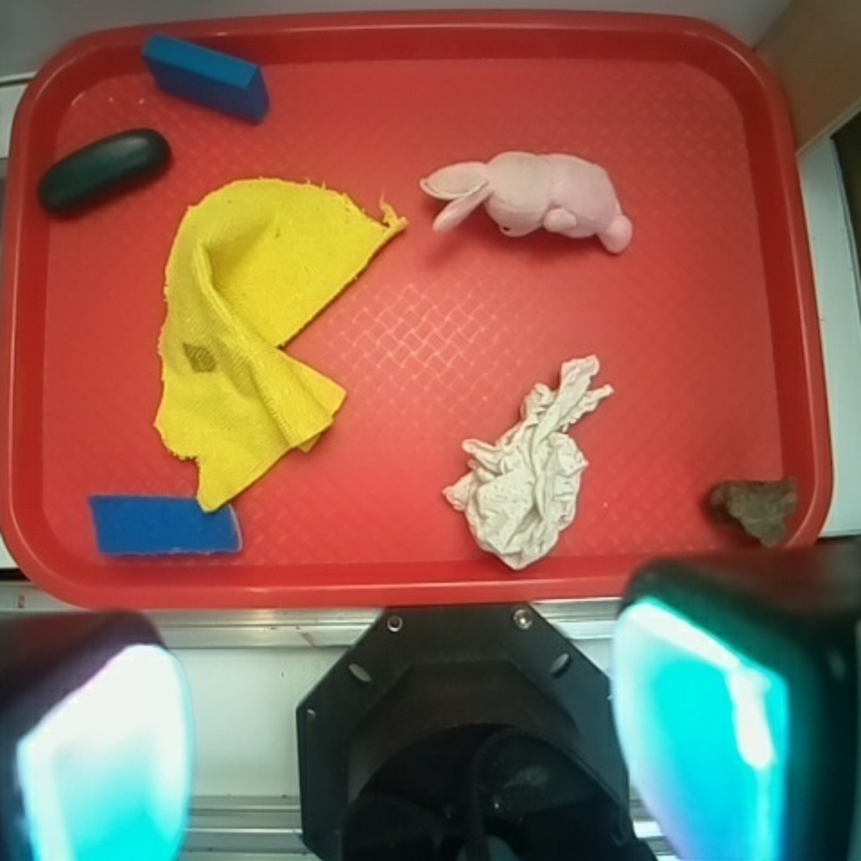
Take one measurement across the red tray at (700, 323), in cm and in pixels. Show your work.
Physical size ≈ 40.8 cm
Edges: (0, 319), (812, 299)
Size in pixels = √((812 - 0)² + (319 - 299)²) = 812 px
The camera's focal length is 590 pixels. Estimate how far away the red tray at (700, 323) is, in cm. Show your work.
Depth = focal length × physical size / size in pixels = 590 × 40.8 / 812 = 29.6 cm
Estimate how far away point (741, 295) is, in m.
0.296
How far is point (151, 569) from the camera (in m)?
0.287
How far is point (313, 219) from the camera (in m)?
0.296
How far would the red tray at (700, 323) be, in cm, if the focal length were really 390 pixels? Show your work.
Depth = focal length × physical size / size in pixels = 390 × 40.8 / 812 = 19.6 cm
